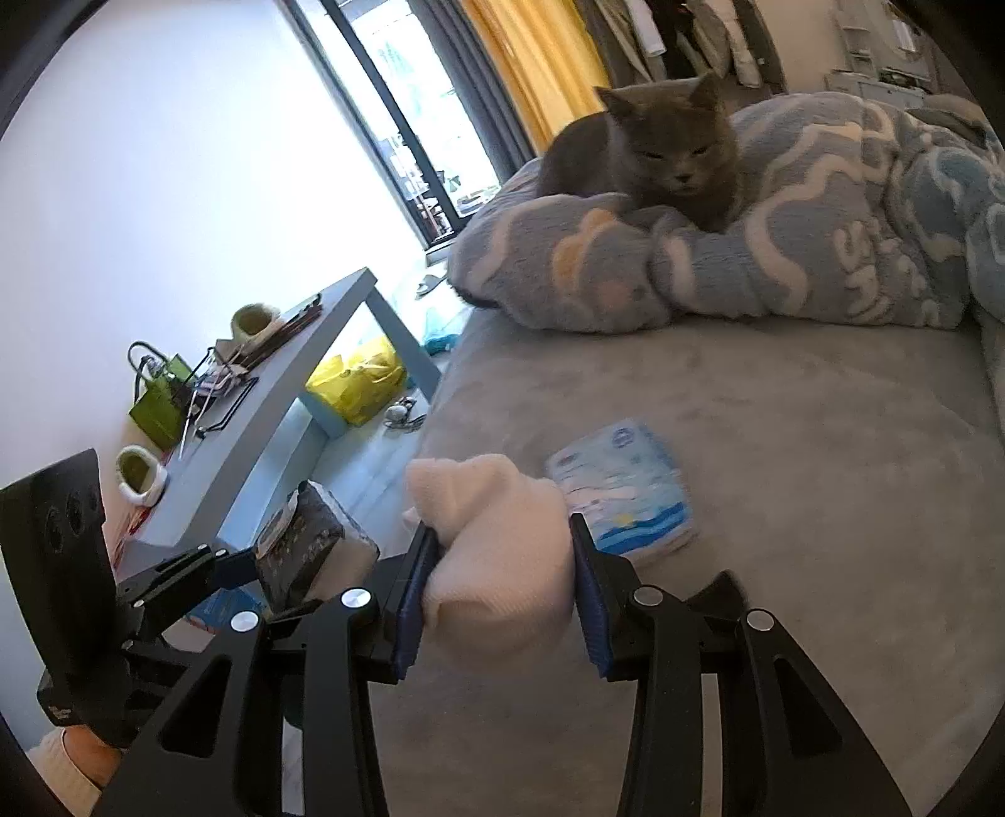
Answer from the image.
Q1. If I drew a straight line from the white sock @ (497, 603) to the grey cat @ (661, 142), how long would it be? Tell me briefly.
A1. Straight line: 11.9 inches.

Q2. Estimate the white sock @ (497, 603)'s real width, not how big it looks in the image. Tell me briefly.
A2. 1.4 inches

Q3. Out of the yellow bag @ (357, 387) and the white sock @ (497, 603), which one is the farther away? Answer in a sentence.
A3. The yellow bag is deeper.

Q4. what is distance of the grey cat @ (661, 142) to the camera
Answer in a sentence.
A4. The depth is 8.2 inches.

